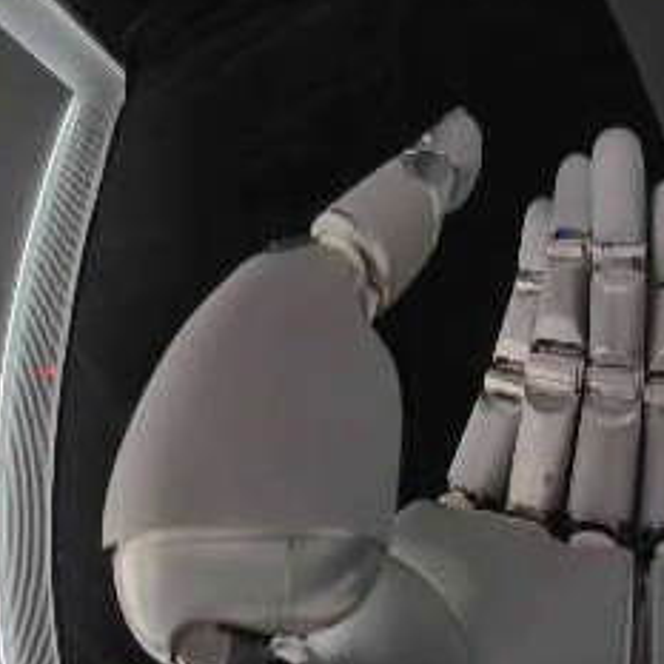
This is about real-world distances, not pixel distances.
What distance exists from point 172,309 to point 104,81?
895 millimetres

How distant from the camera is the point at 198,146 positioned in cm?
127.0

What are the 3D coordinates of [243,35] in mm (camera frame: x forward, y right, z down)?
(1222, -352, -819)

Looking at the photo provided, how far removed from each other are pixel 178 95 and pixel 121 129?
1.242 feet

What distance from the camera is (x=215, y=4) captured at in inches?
52.14

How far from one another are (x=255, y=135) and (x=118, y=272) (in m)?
0.729

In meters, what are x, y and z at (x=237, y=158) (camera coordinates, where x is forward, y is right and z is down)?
(1.174, -0.308, -0.426)

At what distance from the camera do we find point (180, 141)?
4.327ft

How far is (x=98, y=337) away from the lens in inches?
58.42

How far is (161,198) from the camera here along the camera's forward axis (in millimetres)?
1341

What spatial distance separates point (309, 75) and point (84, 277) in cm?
121.1

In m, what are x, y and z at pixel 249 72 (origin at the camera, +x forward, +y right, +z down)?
(1.188, -0.304, -0.677)

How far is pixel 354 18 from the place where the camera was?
990 mm

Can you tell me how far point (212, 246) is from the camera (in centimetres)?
118.2

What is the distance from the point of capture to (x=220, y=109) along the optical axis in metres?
1.236

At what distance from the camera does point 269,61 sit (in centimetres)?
114.7
